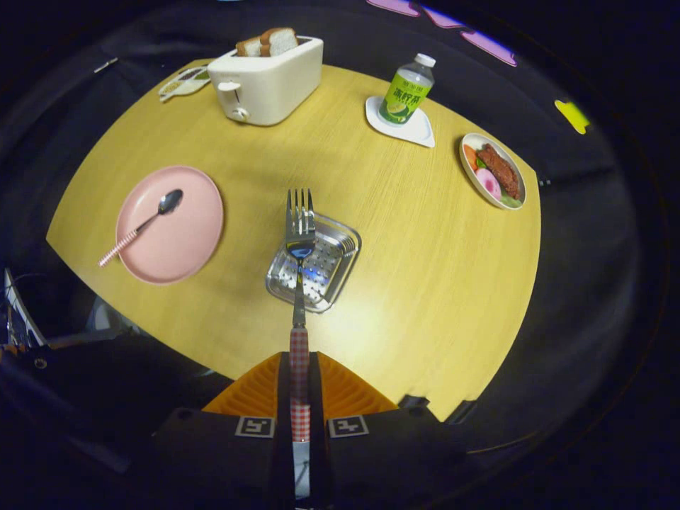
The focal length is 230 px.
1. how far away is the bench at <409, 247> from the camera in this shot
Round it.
35 cm
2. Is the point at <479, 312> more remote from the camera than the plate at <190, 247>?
Yes
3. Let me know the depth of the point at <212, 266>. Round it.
30 cm
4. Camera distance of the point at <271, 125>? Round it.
35 cm
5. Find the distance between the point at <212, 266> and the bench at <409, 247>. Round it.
30 cm
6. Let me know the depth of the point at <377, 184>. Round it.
36 cm
